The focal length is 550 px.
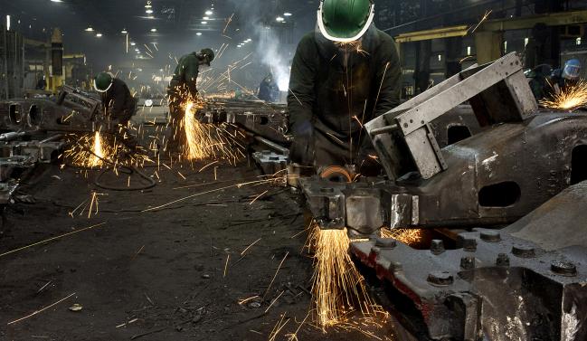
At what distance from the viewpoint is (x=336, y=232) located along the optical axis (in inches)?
133

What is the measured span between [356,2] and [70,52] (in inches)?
1668

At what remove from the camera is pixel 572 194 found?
2.07 m

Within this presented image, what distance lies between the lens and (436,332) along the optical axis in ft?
4.99

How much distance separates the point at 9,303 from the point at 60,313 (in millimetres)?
376

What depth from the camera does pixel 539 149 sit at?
2.34 m

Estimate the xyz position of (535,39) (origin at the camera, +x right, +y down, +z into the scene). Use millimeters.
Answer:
(4779, -2586, 10812)

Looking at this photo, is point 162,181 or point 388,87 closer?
point 388,87

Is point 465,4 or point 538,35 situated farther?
point 465,4

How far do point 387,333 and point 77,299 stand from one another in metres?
1.93

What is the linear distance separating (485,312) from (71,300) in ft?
8.79

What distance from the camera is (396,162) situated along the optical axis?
8.39 ft

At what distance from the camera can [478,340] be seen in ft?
4.97

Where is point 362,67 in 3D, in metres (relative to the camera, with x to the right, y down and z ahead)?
(0.51, -0.77, 4.08)

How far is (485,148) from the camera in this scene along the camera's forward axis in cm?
235

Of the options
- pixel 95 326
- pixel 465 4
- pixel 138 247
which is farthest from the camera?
pixel 465 4

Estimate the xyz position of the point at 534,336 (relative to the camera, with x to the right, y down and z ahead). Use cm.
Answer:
(71, 49, 162)

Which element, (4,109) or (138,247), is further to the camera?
(4,109)

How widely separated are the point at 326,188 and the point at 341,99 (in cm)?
186

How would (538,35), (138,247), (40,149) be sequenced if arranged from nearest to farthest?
(138,247)
(40,149)
(538,35)

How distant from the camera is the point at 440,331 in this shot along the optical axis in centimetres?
152

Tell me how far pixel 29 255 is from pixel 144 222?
135 centimetres

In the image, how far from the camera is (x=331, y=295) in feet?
10.8
